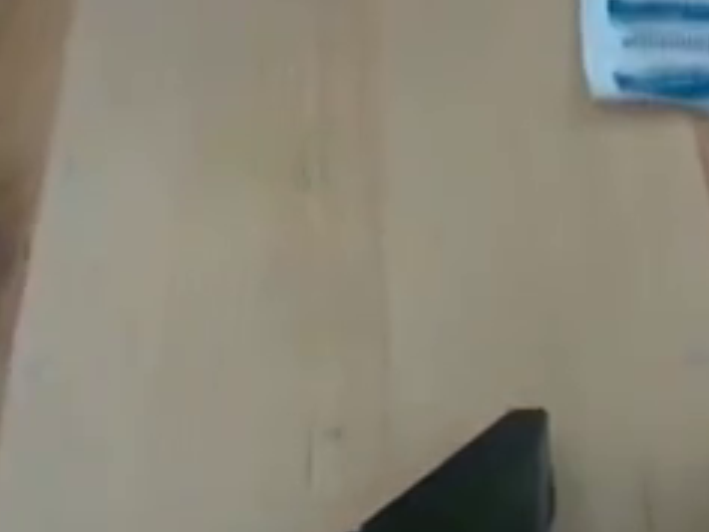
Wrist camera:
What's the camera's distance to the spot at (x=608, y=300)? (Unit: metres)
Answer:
0.117 m.
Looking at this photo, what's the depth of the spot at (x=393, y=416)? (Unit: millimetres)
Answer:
115 mm.
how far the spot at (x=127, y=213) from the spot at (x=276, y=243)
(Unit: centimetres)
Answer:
2.0 cm.
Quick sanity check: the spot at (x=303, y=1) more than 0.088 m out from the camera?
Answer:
Yes.
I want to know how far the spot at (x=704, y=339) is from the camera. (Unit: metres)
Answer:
0.113 m.
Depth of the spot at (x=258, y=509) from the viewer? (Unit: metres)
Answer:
0.112 m.
